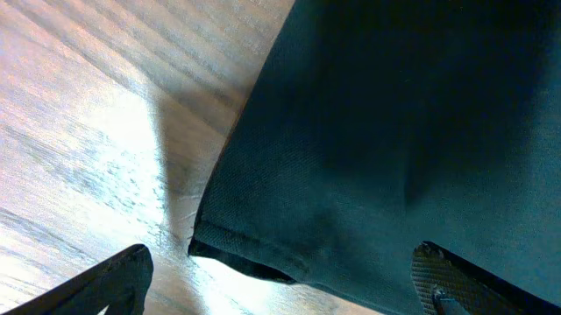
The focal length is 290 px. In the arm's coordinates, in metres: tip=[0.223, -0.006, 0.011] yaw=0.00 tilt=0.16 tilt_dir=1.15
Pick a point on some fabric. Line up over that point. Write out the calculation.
Fabric: at (392, 152)
Going straight down, the gripper lands at: (277, 224)
Gap right in the image ≈ 0.044 m
Gap up in the image ≈ 0.030 m
Image right, in the arm's axes = (cos(yaw), sin(yaw)) = (cos(0.00), sin(0.00)) = (1.000, 0.000)
Image up, in the arm's axes = (-sin(yaw), cos(yaw)) = (0.000, 1.000)
Move = gap right × image right + gap up × image up = 0.044 × (1.000, 0.000) + 0.030 × (0.000, 1.000) = (0.044, 0.030) m
Goal = tip + move = (0.223, -0.006) + (0.044, 0.030) = (0.267, 0.024) m
Distance to move = √(0.044² + 0.030²) = 0.053 m
Lined up to begin with (within 0.02 m)? 0.053 ≥ 0.02, so no
